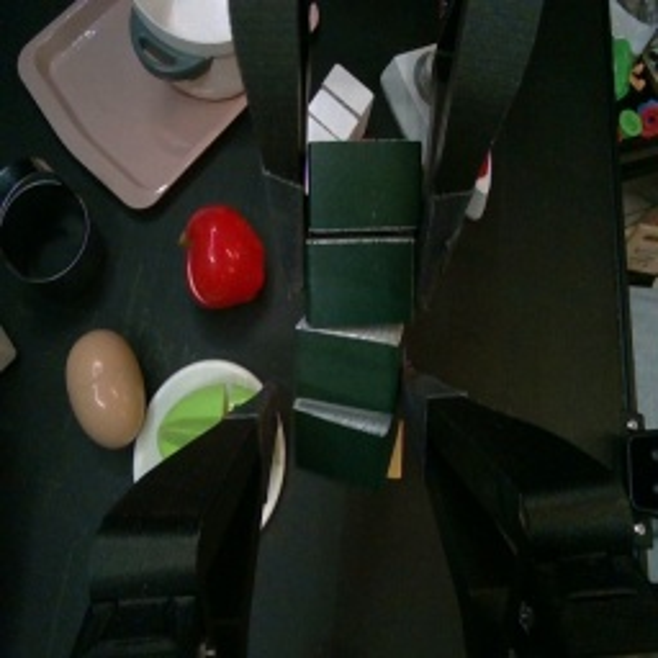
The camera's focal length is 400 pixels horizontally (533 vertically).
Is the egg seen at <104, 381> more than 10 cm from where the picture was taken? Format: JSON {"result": true}
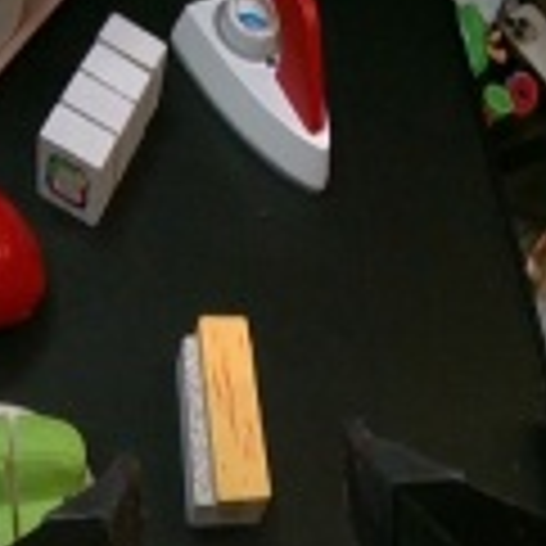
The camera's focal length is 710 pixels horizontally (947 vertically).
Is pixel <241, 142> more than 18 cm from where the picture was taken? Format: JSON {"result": true}
